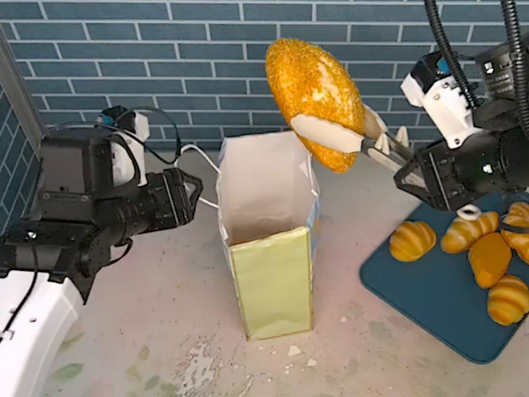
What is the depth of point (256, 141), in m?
0.90
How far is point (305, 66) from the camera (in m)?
0.70
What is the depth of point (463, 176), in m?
0.56
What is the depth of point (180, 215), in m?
0.68
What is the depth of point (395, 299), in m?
1.01
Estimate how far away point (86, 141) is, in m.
0.56
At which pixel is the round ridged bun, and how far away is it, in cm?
(412, 242), 104.8 cm
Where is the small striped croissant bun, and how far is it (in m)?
(510, 298), 0.978 m
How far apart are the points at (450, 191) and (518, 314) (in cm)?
50.0
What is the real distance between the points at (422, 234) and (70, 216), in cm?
65.8
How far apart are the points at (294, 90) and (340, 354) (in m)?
0.46
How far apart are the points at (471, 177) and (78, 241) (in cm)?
36.1
